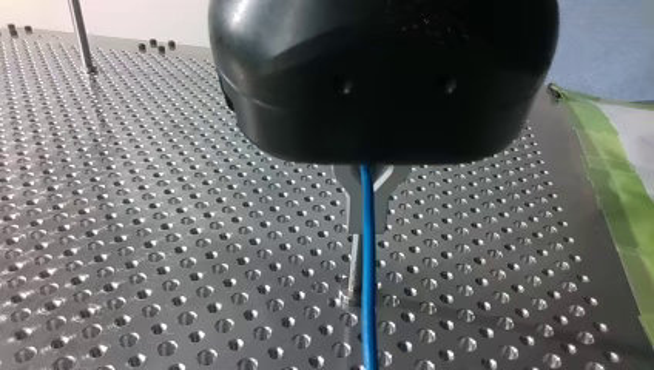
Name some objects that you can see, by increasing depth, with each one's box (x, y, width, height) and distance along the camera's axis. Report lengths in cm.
green tape: [551, 85, 103, 259], 36.5 cm
metal rod: [68, 0, 29, 74], 56.4 cm

